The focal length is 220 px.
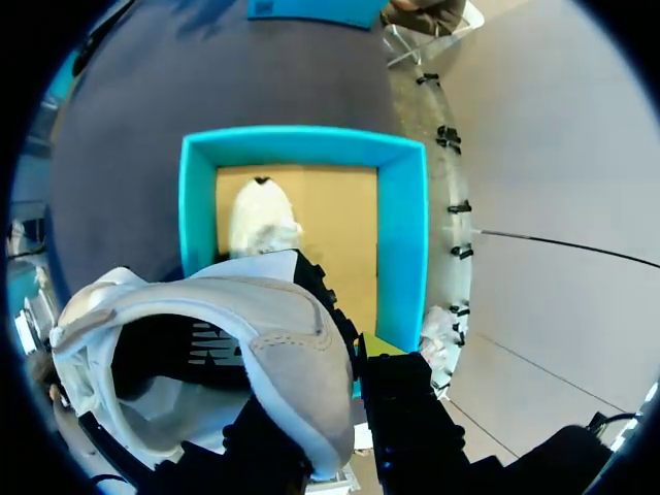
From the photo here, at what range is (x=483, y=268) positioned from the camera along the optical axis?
1345mm

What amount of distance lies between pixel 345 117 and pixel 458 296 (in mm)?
1684

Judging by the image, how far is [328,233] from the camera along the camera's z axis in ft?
1.221

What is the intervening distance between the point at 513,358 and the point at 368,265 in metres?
1.487

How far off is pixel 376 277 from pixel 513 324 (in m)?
1.331

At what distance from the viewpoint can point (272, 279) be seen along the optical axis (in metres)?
0.104

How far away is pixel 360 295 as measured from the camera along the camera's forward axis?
411mm

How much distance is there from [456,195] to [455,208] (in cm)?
14.7

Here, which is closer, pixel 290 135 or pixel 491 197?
pixel 290 135

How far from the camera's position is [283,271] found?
0.365ft

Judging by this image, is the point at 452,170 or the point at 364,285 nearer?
the point at 364,285

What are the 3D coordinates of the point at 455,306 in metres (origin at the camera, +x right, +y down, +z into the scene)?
(0.912, 0.439, 1.593)

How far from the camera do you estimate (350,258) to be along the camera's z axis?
0.392 metres

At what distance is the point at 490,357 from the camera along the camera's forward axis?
1.273 meters

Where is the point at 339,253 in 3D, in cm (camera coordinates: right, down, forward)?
(-0.9, -0.1, 38.4)

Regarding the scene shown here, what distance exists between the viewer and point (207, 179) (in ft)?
0.833

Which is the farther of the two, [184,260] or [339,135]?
[339,135]
